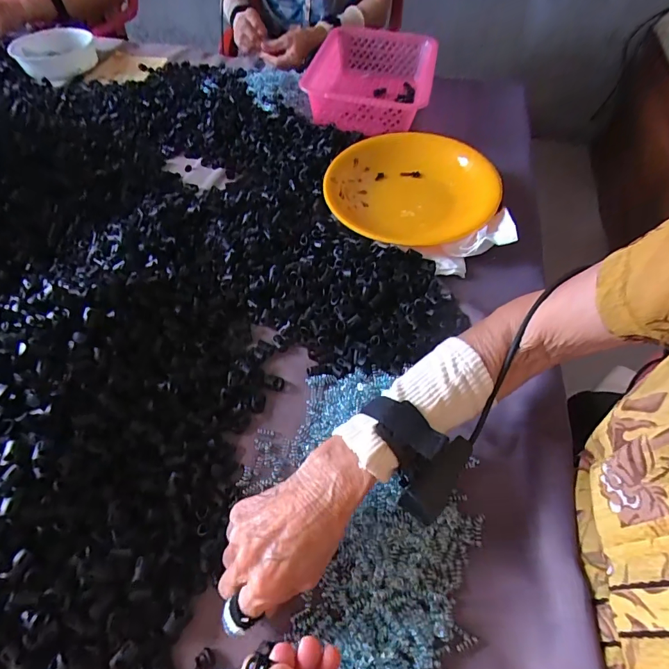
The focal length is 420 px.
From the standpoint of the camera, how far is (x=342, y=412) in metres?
0.413

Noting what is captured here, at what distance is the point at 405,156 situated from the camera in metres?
0.659

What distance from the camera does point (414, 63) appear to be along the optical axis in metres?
0.889

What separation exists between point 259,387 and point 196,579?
0.176 meters

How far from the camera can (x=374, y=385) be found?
433 millimetres

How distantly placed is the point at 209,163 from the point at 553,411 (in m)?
0.623

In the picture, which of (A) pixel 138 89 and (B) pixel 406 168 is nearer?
(B) pixel 406 168

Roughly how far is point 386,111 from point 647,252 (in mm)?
548

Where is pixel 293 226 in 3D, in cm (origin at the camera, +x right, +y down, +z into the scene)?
(-5.5, -14.6, 56.5)

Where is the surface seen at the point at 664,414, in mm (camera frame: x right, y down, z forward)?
(213, 52, 268)

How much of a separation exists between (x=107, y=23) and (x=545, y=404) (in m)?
1.468

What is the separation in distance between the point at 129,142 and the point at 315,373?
55.7 cm

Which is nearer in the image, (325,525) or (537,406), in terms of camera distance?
(325,525)

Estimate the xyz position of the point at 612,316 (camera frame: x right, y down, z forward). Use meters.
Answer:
(0.181, -0.012, 0.271)

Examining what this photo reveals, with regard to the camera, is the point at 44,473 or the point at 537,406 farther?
the point at 537,406

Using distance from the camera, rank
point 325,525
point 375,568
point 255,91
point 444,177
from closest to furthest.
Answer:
point 325,525 → point 375,568 → point 444,177 → point 255,91

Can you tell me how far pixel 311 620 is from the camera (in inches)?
12.47

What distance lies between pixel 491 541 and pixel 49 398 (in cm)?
38.3

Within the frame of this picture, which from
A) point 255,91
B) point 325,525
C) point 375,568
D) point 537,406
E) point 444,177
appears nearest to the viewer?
point 325,525

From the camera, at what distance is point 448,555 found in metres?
0.343

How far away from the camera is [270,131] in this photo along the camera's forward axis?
69.6cm

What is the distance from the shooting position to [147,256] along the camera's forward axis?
0.489 m

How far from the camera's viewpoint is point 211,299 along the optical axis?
480 mm
